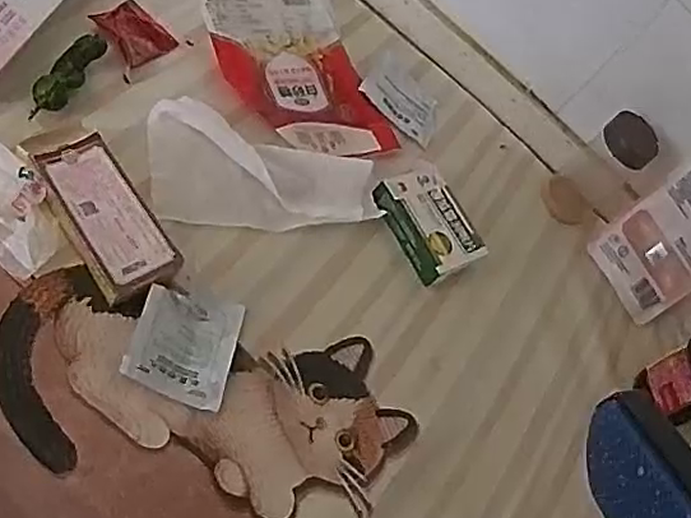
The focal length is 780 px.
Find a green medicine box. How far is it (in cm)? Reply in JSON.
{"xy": [431, 220], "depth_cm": 72.7}
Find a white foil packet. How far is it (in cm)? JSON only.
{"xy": [182, 347], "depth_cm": 56.9}
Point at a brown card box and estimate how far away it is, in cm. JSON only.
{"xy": [106, 213], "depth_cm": 60.3}
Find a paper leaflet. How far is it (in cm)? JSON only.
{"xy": [683, 229], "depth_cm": 71.5}
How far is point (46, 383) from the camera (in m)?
0.512
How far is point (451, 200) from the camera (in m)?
0.754
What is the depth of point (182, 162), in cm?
65.5
